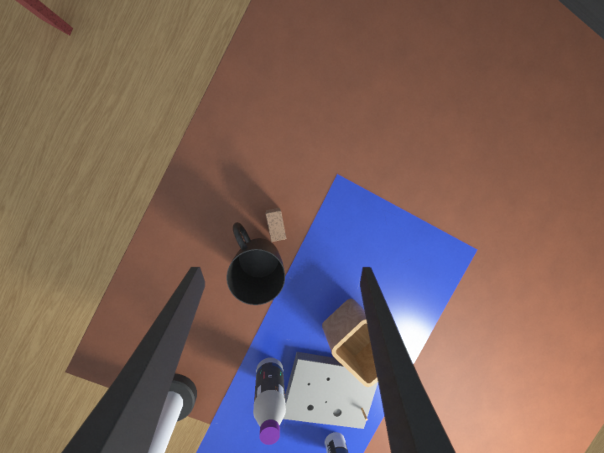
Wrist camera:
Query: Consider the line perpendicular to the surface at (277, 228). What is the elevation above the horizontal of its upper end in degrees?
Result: 90
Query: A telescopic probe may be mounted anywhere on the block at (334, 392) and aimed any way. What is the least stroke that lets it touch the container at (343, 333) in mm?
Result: 9
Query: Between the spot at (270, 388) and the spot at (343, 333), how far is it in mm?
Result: 155
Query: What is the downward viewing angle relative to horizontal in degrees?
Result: 79
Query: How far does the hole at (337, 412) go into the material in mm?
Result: 7
